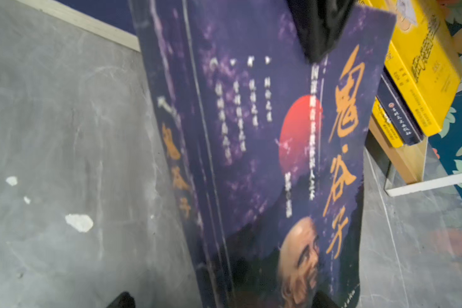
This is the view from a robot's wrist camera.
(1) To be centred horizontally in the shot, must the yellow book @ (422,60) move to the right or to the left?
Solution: left
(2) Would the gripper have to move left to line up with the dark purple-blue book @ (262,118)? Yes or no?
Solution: no
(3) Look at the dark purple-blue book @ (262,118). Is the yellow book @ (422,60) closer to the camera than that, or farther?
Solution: farther
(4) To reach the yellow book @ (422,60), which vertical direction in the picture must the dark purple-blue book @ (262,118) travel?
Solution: up
